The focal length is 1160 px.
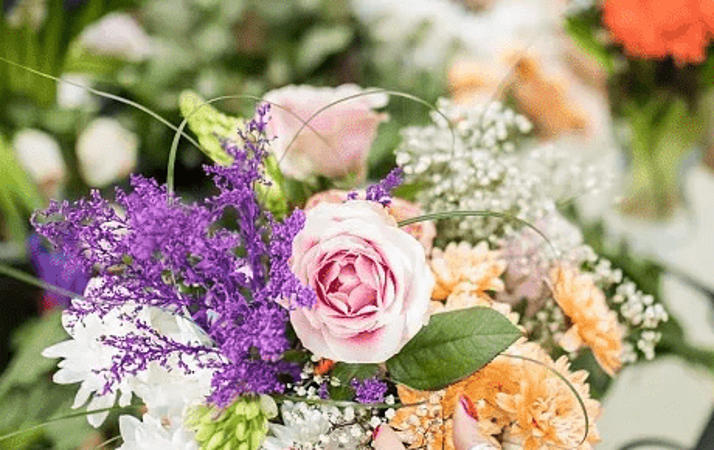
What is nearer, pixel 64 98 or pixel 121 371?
pixel 121 371

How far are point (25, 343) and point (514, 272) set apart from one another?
1.82 ft

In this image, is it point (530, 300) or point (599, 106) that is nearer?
point (530, 300)

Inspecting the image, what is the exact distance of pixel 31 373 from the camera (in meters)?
1.07

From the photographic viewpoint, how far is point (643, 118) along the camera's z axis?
1.25m

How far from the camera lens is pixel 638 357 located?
1.05 m

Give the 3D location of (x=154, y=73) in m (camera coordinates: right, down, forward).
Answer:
(-0.23, -0.17, 1.38)

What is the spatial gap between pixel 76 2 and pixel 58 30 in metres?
0.03

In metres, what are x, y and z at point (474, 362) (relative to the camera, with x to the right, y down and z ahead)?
(0.06, 0.07, 0.61)

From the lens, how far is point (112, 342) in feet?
1.96

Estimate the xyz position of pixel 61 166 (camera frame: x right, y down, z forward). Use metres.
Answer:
(-0.30, -0.06, 1.25)

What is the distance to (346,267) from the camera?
1.93ft

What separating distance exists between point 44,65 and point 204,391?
731 millimetres

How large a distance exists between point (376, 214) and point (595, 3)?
70 centimetres

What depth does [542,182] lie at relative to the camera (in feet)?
2.80

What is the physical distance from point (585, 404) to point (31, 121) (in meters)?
0.77

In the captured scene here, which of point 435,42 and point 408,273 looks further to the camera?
point 435,42

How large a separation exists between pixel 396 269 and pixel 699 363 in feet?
1.94

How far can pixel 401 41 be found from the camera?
1483 millimetres

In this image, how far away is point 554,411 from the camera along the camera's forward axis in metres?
0.66

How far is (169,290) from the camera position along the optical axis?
611mm

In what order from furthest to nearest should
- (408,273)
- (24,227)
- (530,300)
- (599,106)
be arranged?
1. (599,106)
2. (24,227)
3. (530,300)
4. (408,273)

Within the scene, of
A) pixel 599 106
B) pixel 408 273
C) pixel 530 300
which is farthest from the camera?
pixel 599 106
